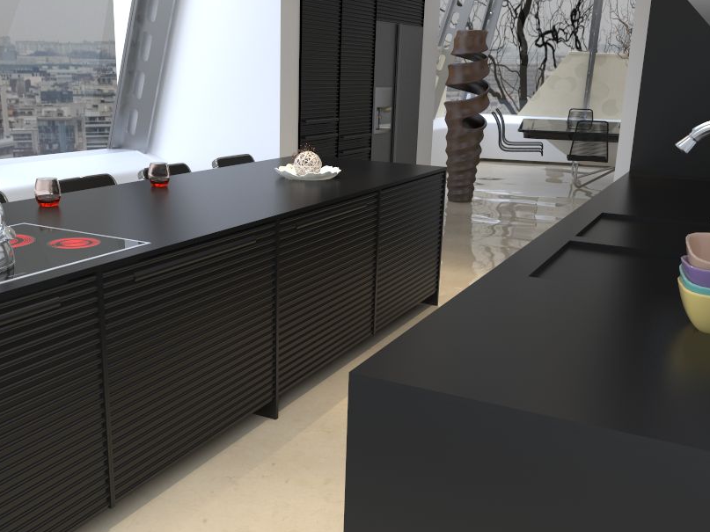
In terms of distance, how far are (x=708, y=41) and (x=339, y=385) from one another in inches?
111

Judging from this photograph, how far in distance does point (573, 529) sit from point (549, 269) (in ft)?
3.74

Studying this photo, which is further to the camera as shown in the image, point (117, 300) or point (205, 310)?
point (205, 310)

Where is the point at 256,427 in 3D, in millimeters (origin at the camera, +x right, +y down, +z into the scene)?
(-396, 651, 3111)

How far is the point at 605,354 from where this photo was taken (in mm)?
1590

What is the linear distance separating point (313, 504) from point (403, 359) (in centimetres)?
124

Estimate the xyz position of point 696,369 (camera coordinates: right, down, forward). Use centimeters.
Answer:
(66, 20, 153)

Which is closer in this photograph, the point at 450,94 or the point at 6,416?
the point at 6,416

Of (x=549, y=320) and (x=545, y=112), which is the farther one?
(x=545, y=112)

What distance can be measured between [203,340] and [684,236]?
1.78 m

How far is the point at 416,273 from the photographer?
4466 mm

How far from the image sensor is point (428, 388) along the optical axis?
139 cm

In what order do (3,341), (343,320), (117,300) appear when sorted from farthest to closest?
(343,320), (117,300), (3,341)

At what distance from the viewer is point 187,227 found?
2.70 meters

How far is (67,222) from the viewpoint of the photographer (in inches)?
106

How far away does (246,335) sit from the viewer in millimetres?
2913

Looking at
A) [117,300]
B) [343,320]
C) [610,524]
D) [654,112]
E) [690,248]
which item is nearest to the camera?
[610,524]

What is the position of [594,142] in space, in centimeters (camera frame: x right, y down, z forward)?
(287, -148, 950)

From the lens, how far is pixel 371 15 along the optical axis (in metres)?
6.61

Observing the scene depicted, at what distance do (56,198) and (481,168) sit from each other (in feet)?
31.2

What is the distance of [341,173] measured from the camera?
13.8 ft

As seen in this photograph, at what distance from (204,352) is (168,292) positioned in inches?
12.4

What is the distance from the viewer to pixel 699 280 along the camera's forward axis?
1698 millimetres
